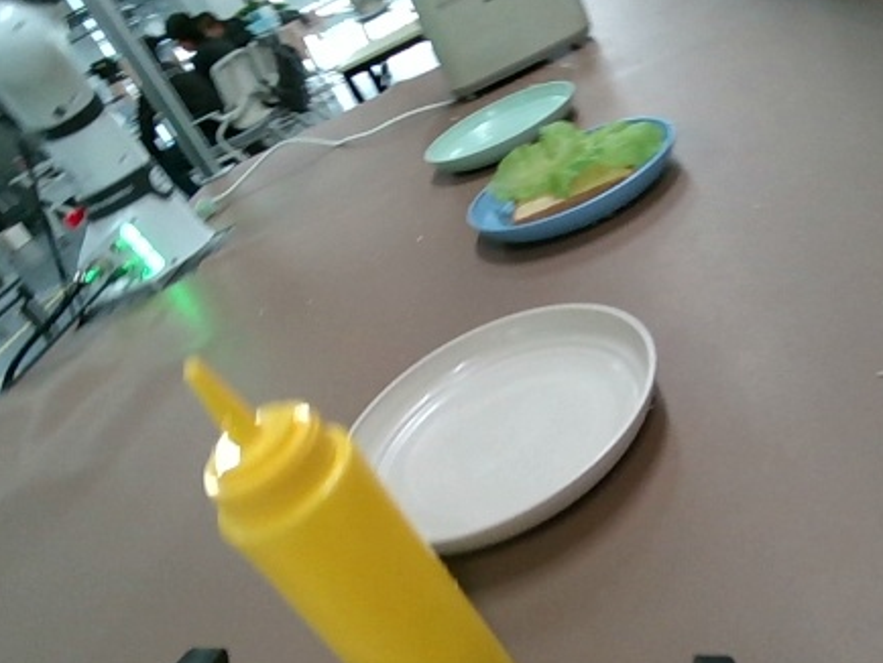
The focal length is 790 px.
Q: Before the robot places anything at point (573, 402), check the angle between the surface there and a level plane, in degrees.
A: 2 deg
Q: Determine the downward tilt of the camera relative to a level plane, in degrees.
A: 24 deg
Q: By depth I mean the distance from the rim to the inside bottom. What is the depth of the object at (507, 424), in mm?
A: 22 mm
